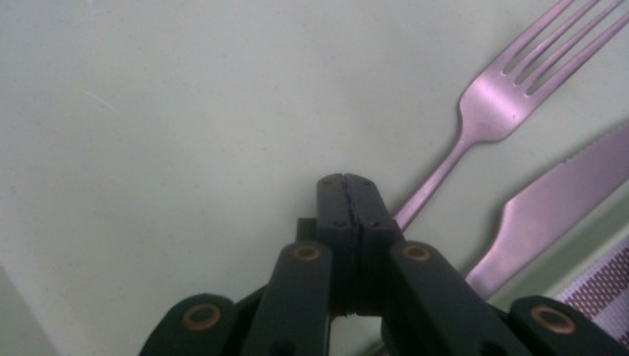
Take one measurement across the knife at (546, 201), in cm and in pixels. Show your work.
Physical size ≈ 1.9 cm
Endpoints: (532, 184), (569, 228)
Size in pixels = √((569 − 532)² + (228 − 184)²) = 57 px
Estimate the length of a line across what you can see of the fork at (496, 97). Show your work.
Physical size ≈ 2.3 cm
Endpoints: (477, 77), (520, 122)
Size in pixels = √((520 − 477)² + (122 − 77)²) = 62 px
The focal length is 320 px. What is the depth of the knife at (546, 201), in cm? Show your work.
Depth = focal length × physical size / size in pixels = 320 × 1.9 / 57 = 10.7 cm
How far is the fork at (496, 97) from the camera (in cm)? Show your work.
Depth = focal length × physical size / size in pixels = 320 × 2.3 / 62 = 11.9 cm
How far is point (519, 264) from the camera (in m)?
0.11
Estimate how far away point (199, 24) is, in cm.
11.7
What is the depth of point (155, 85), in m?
0.11
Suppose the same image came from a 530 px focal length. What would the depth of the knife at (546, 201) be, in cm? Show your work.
Depth = focal length × physical size / size in pixels = 530 × 1.9 / 57 = 17.7 cm
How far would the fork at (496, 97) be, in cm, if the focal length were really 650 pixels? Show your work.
Depth = focal length × physical size / size in pixels = 650 × 2.3 / 62 = 24.1 cm
